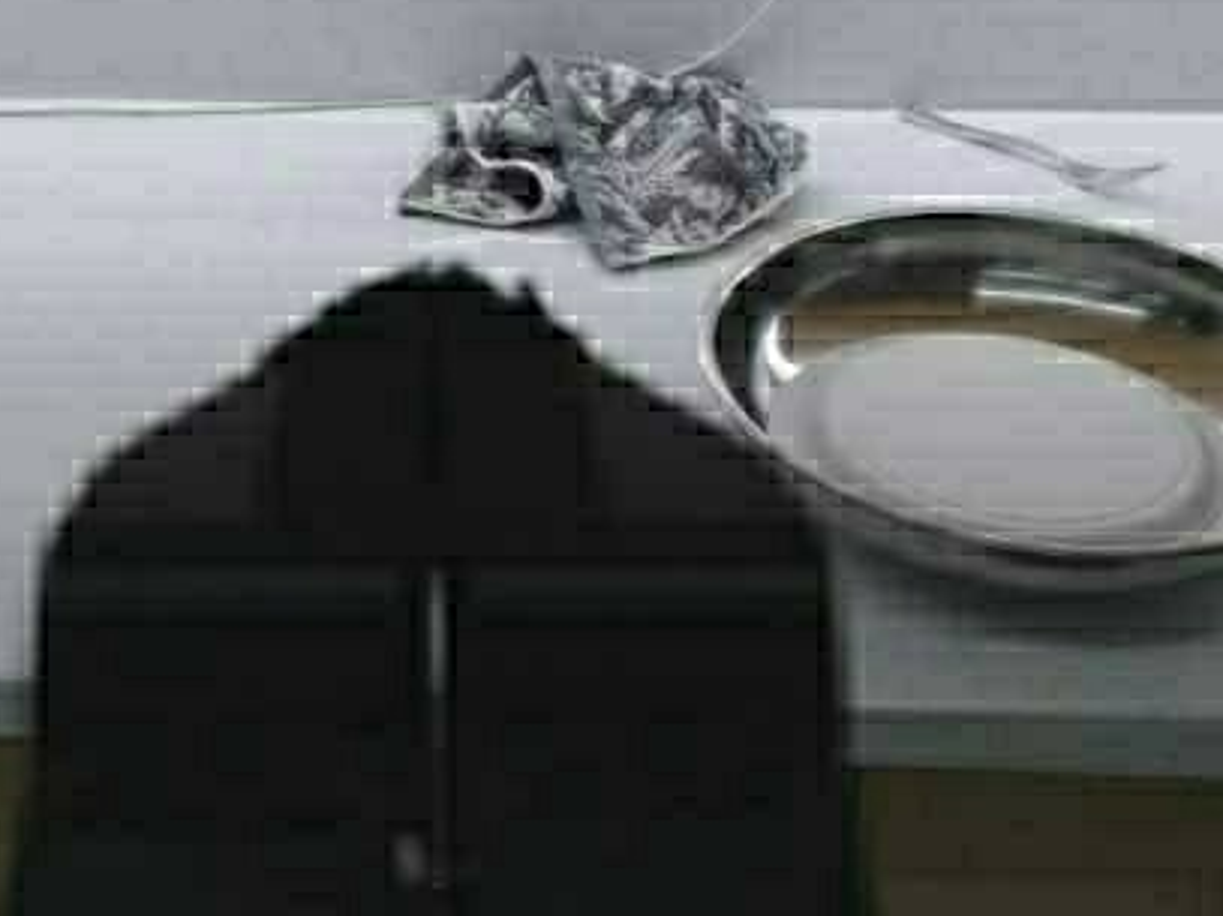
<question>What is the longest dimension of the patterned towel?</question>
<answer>Around 20.4 centimeters.</answer>
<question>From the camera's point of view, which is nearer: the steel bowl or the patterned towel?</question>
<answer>The steel bowl.</answer>
